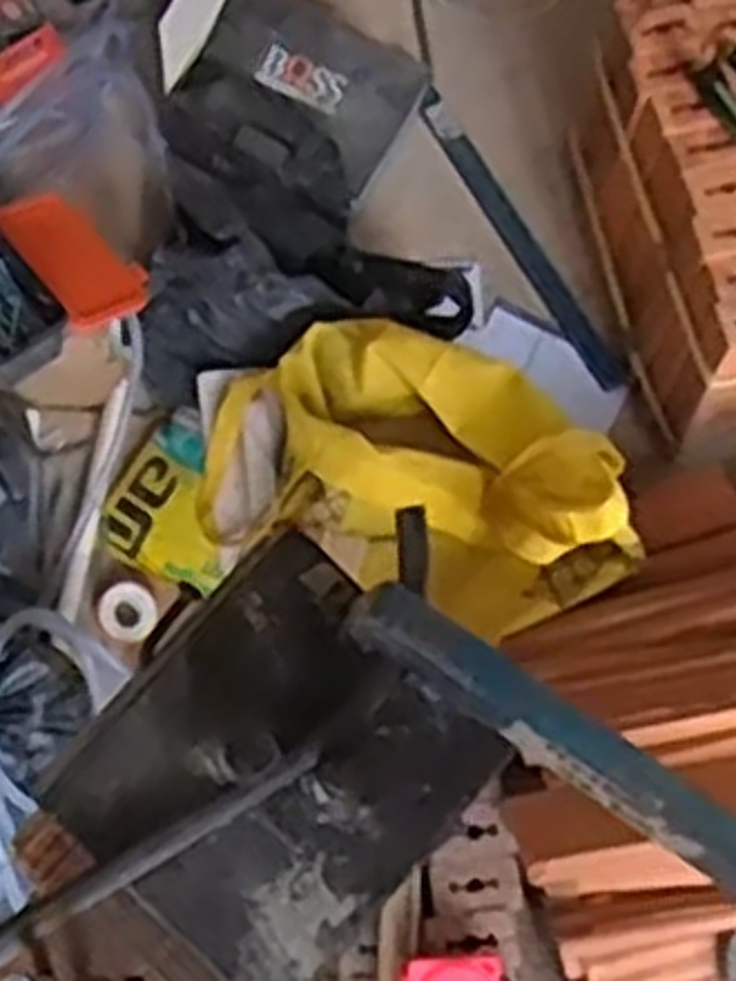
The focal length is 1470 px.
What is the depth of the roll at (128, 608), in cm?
130.9
